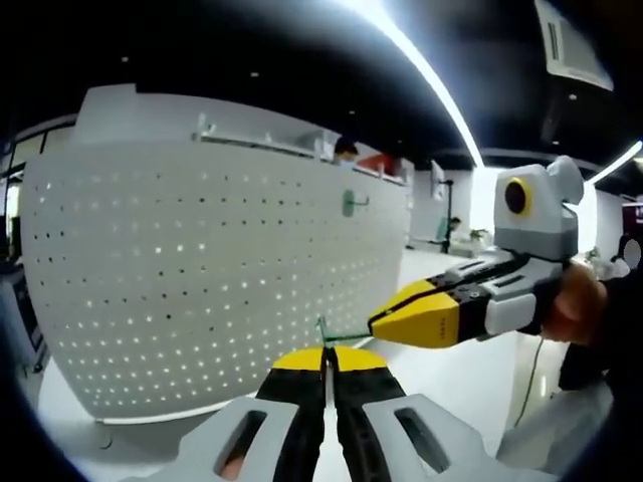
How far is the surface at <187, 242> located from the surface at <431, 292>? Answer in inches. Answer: 9.0 inches
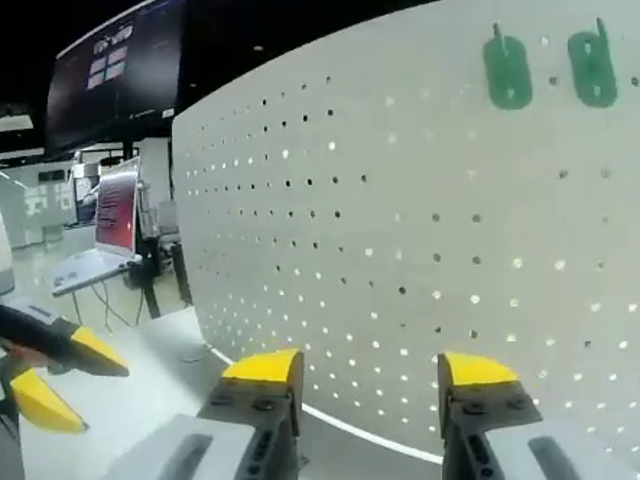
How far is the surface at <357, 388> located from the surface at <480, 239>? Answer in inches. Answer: 6.9 inches
